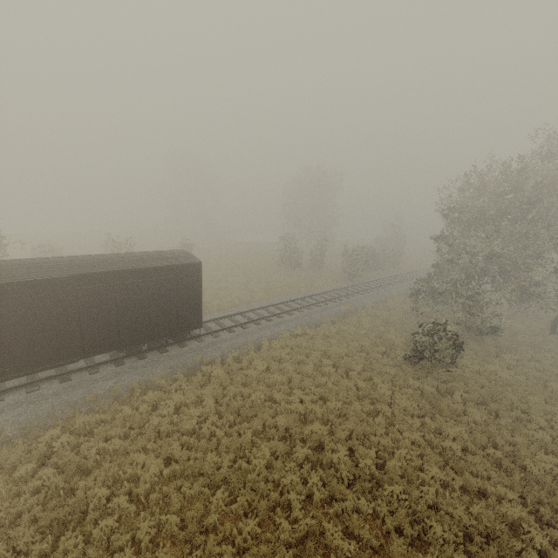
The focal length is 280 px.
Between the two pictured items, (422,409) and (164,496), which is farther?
(422,409)

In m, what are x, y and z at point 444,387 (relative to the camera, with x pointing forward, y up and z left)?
(14.37, -5.59, -8.51)

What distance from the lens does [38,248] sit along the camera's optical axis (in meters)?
27.0

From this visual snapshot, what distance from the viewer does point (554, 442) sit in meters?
11.3

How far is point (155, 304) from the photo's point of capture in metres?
13.1

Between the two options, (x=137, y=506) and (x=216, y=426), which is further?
(x=216, y=426)

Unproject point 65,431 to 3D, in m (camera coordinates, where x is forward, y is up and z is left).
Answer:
(9.92, -5.41, 7.58)

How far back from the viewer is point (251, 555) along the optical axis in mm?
6992

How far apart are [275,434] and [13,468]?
8388 millimetres

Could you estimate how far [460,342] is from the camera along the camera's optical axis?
47.8 feet

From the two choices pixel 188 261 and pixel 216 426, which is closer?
pixel 216 426

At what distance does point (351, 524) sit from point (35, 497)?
29.0 feet

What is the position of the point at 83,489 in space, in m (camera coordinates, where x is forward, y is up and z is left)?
(8.29, -6.26, 5.82)

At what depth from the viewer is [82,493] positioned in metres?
7.67

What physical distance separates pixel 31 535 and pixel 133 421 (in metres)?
3.73

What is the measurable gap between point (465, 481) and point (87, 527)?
11369 millimetres

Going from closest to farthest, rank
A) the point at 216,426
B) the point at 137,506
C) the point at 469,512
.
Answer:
1. the point at 137,506
2. the point at 469,512
3. the point at 216,426

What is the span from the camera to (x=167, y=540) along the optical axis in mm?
7320

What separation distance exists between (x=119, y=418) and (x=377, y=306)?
20.8 meters

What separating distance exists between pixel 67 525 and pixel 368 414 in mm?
10657

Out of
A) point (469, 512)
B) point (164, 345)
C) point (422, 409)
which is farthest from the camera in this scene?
point (164, 345)
